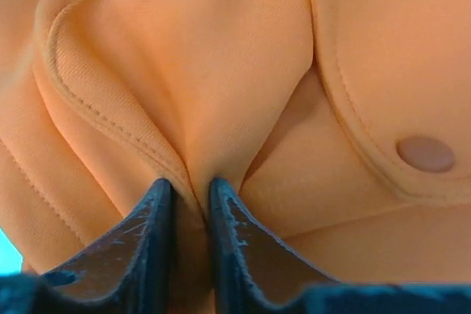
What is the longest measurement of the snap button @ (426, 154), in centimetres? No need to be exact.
2 centimetres
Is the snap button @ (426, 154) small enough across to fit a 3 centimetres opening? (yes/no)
yes
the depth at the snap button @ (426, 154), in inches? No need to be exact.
6 inches
